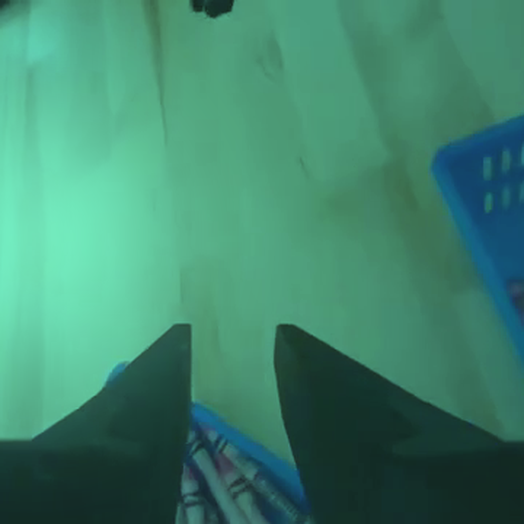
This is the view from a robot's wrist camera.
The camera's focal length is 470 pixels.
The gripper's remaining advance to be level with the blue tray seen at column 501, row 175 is 0.096 m.
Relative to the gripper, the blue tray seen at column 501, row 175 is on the right.
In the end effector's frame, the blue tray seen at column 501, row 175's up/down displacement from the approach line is 0.025 m up.
